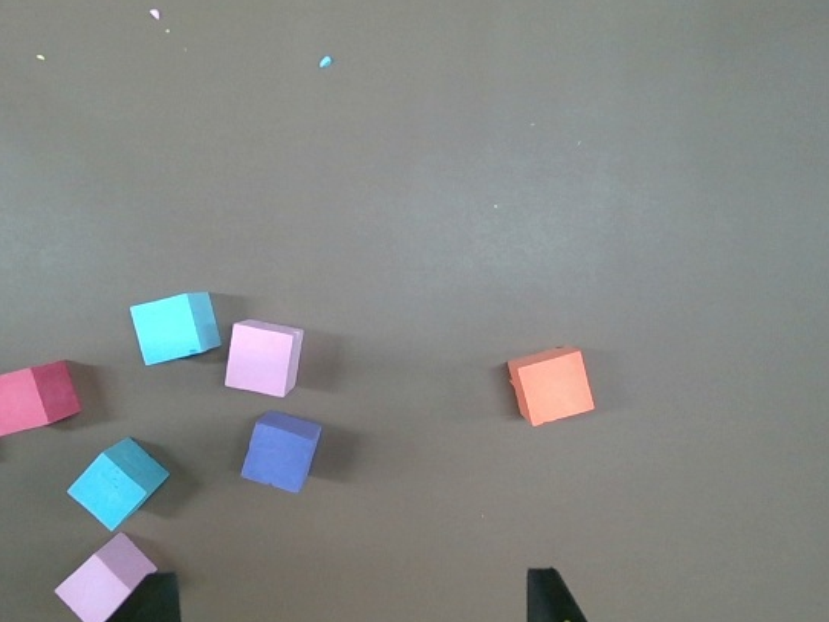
I need to know whether the cyan block at [175, 327] is narrow enough for fingers that open to 20 cm. Is it?
a. Yes
b. No
a.
Express, in the camera's frame, the shift needed to bring the cyan block at [175, 327] to the location of the pink block at [263, 359]: left/right, up/down, forward/back.
a. right 8.5 cm, up 3.1 cm and forward 0.2 cm
b. left 8.5 cm, down 3.1 cm and forward 0.2 cm
c. left 8.5 cm, up 3.1 cm and forward 0.2 cm
d. right 8.5 cm, down 3.1 cm and forward 0.2 cm
d.
